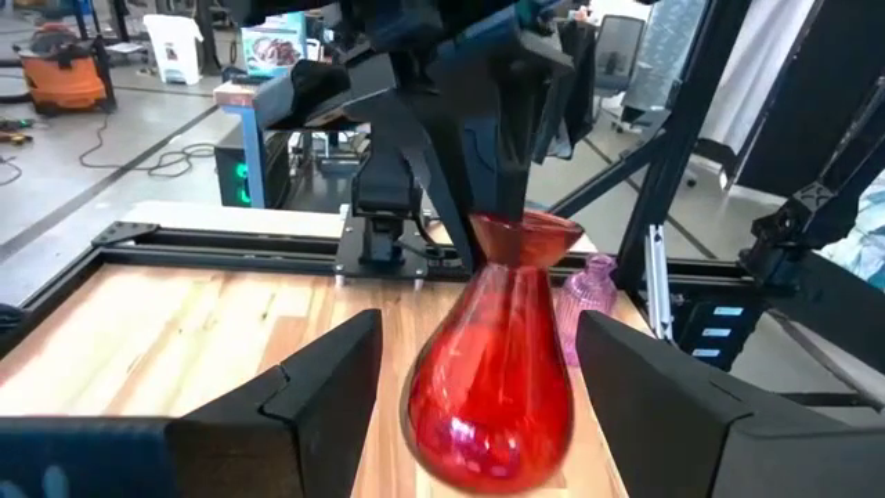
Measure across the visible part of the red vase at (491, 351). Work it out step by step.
Real size ~ 5.0 cm
Endpoints: (424, 348), (560, 355)
Apparent size = sqrt((560 - 424)**2 + (355 - 348)**2) = 136 px
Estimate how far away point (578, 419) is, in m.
0.452
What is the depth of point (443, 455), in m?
0.151
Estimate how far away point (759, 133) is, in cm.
343.2
